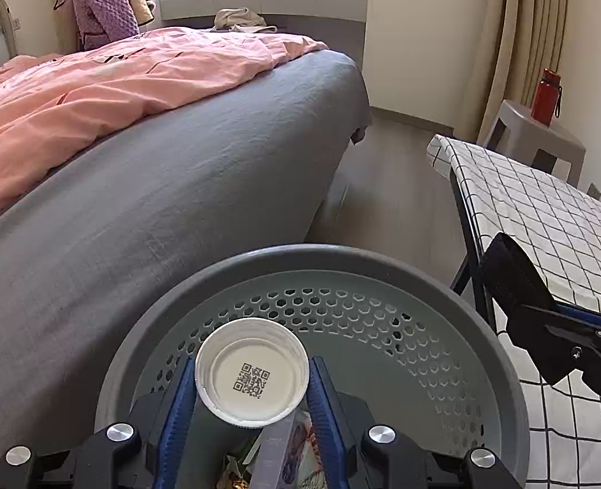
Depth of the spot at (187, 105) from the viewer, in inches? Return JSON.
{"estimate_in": 17.9}
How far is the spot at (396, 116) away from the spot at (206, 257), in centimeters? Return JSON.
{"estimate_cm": 190.2}
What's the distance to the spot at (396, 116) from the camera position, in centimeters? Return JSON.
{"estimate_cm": 191.6}
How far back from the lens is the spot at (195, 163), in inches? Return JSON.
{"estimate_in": 13.6}
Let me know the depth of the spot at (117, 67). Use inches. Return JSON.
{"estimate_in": 18.1}
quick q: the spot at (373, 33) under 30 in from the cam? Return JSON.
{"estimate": false}
